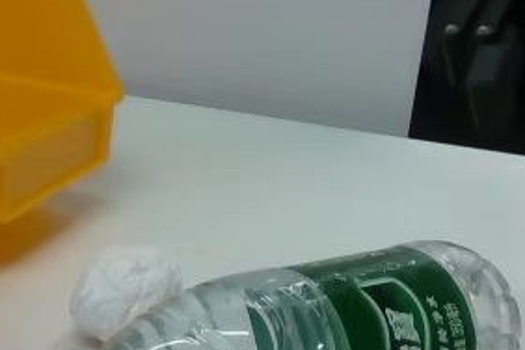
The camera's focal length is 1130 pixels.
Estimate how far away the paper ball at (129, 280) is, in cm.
42.8
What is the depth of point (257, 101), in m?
0.83
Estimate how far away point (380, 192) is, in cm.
64.4
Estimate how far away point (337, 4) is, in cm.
80.1
